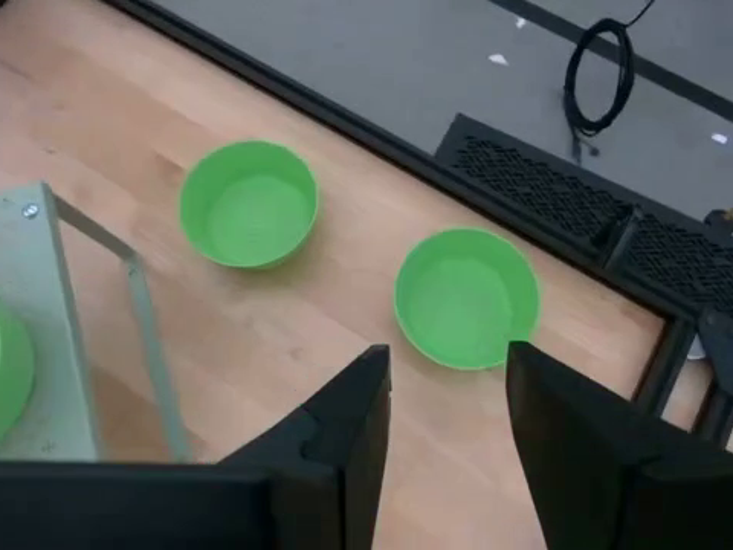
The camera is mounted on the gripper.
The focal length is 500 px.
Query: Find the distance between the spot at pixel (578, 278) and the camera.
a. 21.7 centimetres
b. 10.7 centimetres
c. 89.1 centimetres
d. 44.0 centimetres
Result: d
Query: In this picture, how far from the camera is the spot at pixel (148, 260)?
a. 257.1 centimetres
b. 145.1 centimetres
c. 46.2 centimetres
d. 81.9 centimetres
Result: c
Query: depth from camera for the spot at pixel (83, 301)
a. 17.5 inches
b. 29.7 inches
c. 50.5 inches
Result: a
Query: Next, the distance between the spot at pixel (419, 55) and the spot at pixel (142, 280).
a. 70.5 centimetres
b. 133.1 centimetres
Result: b
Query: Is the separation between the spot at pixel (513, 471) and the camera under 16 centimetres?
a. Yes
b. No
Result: b
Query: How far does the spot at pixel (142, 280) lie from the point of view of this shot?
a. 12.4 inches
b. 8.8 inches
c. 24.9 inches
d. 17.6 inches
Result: d
